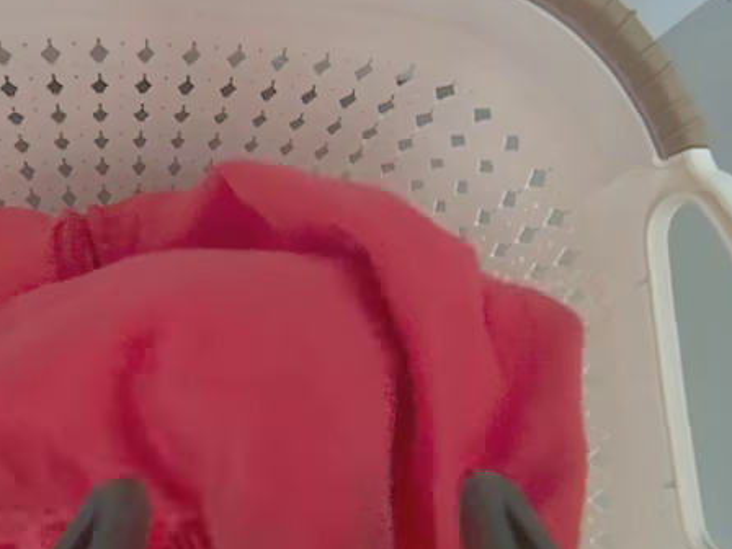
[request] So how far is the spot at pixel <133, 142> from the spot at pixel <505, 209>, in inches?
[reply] 4.2 inches
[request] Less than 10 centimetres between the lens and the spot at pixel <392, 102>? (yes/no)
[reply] no
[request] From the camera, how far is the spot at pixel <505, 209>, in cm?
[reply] 22.7 centimetres
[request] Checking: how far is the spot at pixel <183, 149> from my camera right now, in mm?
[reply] 232 millimetres
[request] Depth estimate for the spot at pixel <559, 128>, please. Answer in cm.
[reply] 21.0 centimetres
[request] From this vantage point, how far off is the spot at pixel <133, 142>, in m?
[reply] 0.227 metres
